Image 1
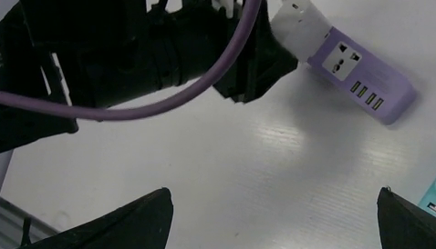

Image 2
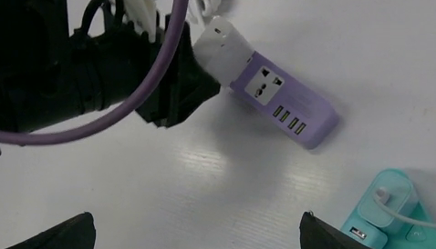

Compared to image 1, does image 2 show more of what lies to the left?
no
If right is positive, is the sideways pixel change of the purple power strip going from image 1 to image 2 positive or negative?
negative
